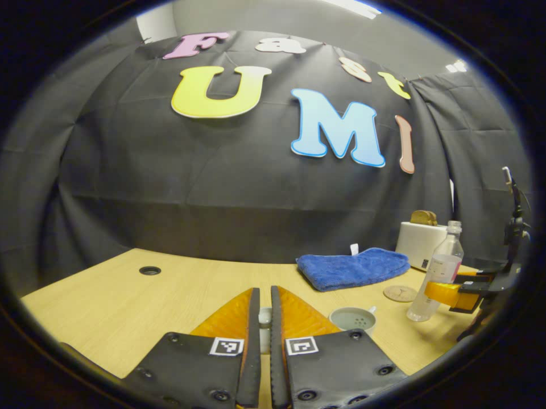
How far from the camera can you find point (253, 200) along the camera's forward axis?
0.532 metres

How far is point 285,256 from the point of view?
0.552m

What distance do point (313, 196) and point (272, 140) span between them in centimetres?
23.9

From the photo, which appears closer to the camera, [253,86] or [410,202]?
[253,86]

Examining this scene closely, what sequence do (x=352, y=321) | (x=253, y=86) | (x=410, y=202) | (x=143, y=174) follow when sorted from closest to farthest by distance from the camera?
(x=352, y=321)
(x=143, y=174)
(x=253, y=86)
(x=410, y=202)

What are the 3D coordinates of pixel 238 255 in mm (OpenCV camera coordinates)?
(-105, 179, 533)

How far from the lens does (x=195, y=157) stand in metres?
0.502

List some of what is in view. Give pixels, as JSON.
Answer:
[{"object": "teapot lid", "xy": [265, 321]}]

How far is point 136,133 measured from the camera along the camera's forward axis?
1.419 feet

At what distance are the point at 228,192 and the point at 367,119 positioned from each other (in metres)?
0.622

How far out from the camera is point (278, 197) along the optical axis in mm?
542

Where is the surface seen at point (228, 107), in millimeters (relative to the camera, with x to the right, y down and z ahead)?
(-142, -366, 509)

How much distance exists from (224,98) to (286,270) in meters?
0.672

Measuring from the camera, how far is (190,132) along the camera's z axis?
0.491m

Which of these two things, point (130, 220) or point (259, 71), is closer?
point (130, 220)

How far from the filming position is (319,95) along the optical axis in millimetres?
571

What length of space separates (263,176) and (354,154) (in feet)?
1.108

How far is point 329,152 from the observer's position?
1.854 feet
